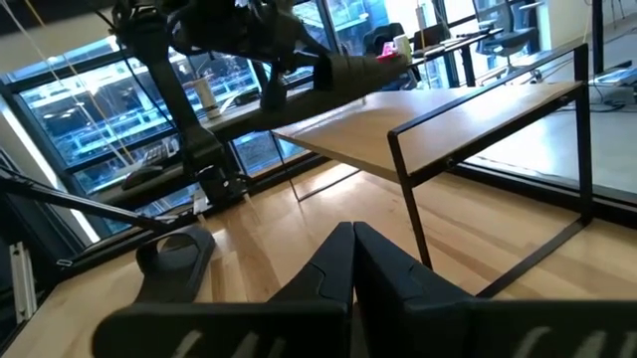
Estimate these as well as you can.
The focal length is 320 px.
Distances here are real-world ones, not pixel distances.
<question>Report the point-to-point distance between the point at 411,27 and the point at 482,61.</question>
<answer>3.0 feet</answer>
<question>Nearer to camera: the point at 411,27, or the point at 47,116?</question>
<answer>the point at 47,116</answer>
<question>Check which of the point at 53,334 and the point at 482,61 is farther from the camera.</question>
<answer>the point at 482,61</answer>
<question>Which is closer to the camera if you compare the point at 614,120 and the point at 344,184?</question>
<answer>the point at 344,184</answer>
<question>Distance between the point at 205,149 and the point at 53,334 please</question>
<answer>1.3 feet</answer>
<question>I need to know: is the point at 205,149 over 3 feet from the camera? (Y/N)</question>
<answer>N</answer>
